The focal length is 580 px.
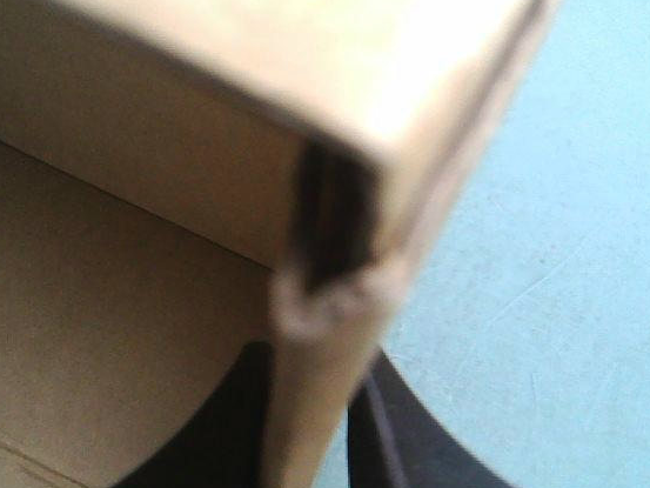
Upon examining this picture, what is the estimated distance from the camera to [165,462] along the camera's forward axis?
0.075m

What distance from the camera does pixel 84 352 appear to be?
8.38 inches

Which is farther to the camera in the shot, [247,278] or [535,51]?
[535,51]

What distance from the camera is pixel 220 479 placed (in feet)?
0.236

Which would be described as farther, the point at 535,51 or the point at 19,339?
the point at 535,51

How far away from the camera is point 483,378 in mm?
229

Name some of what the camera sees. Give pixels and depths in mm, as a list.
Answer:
- box floor [71,353]: 212 mm

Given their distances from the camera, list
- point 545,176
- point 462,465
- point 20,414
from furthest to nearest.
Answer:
point 545,176 > point 20,414 > point 462,465

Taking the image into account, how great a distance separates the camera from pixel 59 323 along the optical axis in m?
0.216

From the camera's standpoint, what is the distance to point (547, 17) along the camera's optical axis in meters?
0.330

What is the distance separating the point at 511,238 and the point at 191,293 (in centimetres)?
14.1

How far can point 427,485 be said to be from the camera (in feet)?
0.237

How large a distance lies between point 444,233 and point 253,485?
18.8cm

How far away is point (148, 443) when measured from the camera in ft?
0.660

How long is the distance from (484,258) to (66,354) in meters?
0.173

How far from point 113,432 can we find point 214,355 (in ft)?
0.140

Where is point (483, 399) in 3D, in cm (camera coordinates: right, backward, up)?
(6.0, -22.5, -5.9)

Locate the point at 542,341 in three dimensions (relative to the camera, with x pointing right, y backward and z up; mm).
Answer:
(87, -239, -39)
